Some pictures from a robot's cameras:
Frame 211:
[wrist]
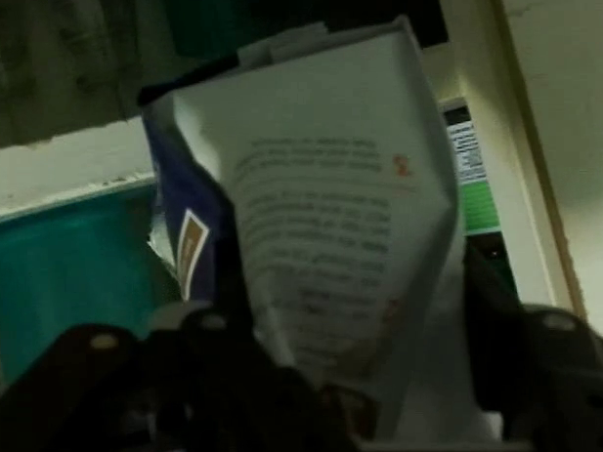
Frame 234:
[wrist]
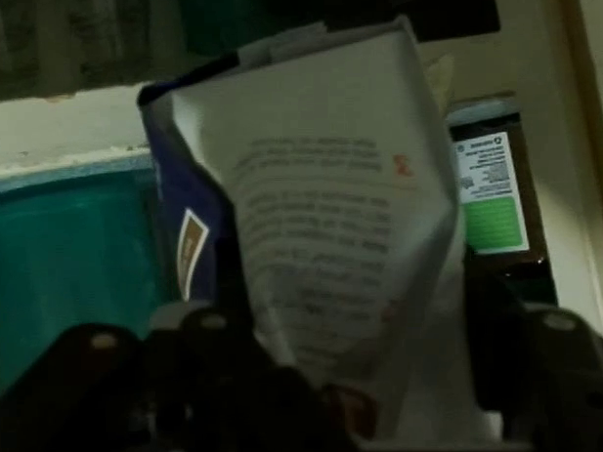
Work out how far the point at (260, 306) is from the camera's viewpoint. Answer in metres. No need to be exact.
~0.15 meters
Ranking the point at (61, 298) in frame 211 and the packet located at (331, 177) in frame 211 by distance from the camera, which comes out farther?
the point at (61, 298) in frame 211
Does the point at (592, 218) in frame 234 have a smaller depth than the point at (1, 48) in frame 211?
yes
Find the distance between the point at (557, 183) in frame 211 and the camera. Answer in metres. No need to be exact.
~0.25 meters
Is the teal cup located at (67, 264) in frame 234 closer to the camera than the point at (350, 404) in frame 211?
no
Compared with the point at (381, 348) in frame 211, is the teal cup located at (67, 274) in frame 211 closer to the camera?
no
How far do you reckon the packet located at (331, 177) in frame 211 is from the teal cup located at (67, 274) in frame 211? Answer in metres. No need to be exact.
~0.18 meters
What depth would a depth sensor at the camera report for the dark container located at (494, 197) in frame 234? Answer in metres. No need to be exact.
~0.43 meters
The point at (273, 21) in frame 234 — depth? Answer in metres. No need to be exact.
~0.50 meters
